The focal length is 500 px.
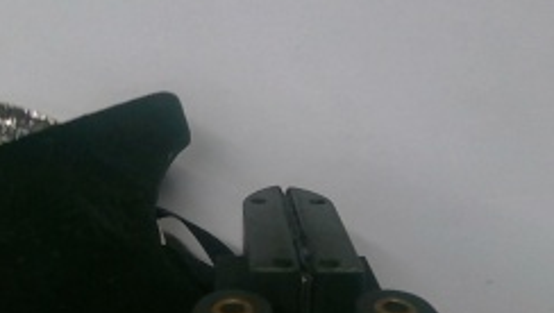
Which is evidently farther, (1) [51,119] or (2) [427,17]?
(2) [427,17]

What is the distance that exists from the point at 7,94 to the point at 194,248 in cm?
7.9

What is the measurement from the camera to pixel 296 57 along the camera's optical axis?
0.520ft

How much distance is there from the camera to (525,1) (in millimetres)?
189

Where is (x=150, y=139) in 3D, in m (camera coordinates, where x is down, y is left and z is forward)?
(-0.004, 0.027, 0.106)

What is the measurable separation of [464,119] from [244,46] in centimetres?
7.1

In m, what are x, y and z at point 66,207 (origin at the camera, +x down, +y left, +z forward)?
(0.010, 0.042, 0.095)

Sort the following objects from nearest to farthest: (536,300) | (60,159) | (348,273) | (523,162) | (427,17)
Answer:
(348,273)
(60,159)
(536,300)
(523,162)
(427,17)

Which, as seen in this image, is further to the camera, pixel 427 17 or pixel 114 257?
pixel 427 17

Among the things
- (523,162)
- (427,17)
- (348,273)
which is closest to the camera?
(348,273)

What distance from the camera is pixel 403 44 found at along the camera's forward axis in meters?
0.168

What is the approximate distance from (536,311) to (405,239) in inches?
1.42

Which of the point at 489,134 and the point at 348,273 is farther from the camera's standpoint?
the point at 489,134

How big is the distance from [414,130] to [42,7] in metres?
0.122

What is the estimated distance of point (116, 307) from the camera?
0.088 meters

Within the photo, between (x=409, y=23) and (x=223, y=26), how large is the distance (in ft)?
0.206

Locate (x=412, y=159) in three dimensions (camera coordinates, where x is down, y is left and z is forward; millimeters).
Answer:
(1, -38, 144)

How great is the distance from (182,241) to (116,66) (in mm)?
69

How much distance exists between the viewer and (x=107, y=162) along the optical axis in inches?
3.97

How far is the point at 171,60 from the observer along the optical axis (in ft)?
0.497

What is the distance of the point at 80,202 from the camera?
3.75 inches

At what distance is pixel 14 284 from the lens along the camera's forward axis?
0.287ft

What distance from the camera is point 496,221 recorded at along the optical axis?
0.137m
